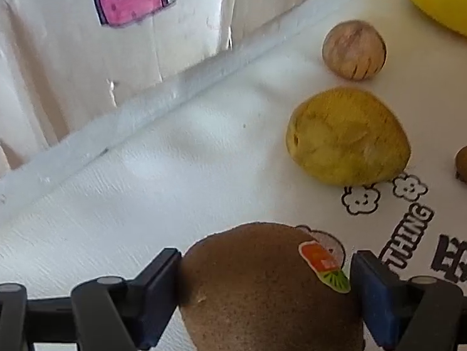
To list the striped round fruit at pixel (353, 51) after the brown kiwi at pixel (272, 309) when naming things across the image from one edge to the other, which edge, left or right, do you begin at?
Left.
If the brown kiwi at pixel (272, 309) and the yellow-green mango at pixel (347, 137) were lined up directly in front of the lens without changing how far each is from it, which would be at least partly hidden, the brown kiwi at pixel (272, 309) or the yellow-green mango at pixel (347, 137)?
The yellow-green mango.
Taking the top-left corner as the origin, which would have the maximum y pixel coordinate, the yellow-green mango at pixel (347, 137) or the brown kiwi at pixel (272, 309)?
The brown kiwi.
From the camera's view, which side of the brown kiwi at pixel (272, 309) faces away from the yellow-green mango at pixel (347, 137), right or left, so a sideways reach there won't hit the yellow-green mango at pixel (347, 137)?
Left.
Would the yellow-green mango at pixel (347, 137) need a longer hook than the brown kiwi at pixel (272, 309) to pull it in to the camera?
Yes.
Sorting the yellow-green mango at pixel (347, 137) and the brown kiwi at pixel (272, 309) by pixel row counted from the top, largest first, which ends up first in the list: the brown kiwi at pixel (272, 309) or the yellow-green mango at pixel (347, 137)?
The brown kiwi.
